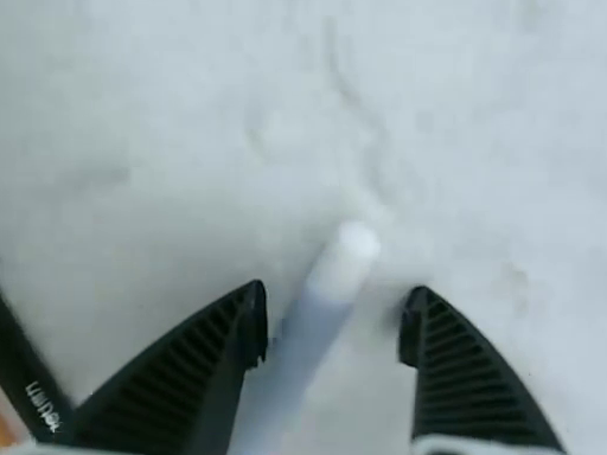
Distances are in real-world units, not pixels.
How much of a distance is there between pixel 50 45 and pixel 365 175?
77 mm

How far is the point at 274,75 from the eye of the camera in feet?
0.389

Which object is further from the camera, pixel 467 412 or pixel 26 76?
pixel 26 76

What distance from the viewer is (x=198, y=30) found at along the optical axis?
0.116 meters

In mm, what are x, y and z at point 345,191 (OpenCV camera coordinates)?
(10, -9, 127)

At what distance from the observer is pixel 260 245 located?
0.133 meters

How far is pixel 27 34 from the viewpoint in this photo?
11.9 centimetres

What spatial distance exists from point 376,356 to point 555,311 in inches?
1.80

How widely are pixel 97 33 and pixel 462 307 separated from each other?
10.8 cm

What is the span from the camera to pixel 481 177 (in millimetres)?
124

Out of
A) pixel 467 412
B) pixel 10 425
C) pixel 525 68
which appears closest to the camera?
pixel 467 412

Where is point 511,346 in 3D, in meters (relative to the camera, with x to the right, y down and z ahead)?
(0.053, 0.030, 0.138)

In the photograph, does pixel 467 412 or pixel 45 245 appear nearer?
pixel 467 412

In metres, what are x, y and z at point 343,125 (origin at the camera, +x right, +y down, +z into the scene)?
(0.009, -0.023, 0.121)

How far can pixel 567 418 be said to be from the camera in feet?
0.475

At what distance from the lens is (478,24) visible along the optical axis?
11.2 centimetres

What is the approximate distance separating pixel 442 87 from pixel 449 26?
12 mm

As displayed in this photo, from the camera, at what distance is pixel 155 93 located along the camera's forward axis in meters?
0.122

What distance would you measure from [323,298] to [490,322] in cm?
4.3

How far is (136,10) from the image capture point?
4.56 inches

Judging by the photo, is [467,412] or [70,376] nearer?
[467,412]

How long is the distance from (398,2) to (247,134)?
43 mm

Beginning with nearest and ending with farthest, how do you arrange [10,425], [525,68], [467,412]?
[467,412] → [525,68] → [10,425]
